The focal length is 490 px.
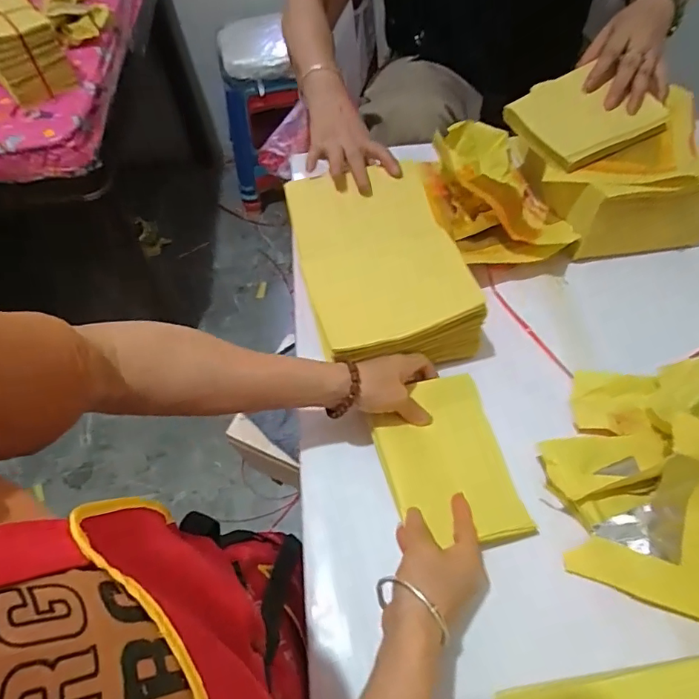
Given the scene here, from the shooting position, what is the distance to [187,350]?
14.82 inches

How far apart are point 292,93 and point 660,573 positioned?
5.477 ft

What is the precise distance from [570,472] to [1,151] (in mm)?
1128

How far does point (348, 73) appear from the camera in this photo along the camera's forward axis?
1.226 metres

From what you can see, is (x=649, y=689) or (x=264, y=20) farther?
(x=264, y=20)

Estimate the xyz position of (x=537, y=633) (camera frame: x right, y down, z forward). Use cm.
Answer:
(16.3, 24.6, 42.5)

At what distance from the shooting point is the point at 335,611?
0.431m

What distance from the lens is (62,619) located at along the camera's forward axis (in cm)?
16.8

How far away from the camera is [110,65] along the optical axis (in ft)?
3.745

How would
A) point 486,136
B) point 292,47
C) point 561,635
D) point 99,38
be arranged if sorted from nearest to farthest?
point 561,635 < point 486,136 < point 292,47 < point 99,38

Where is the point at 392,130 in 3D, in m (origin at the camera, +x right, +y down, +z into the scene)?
(0.069, -0.354, 0.791)

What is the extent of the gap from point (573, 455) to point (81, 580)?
41.6 cm

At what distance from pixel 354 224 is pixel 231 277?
4.669 feet

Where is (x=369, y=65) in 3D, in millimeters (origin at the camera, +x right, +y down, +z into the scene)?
(49, -701, 1212)

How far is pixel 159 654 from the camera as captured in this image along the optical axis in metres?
0.187

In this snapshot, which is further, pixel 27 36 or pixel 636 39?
pixel 27 36

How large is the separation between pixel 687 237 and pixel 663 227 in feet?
0.128

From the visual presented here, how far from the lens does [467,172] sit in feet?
2.086

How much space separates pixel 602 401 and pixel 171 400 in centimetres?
42.5

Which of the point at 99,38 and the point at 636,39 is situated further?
the point at 99,38

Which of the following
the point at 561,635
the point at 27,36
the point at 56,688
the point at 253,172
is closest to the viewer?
the point at 56,688

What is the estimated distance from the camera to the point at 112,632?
0.583 feet

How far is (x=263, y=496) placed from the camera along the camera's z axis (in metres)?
1.364
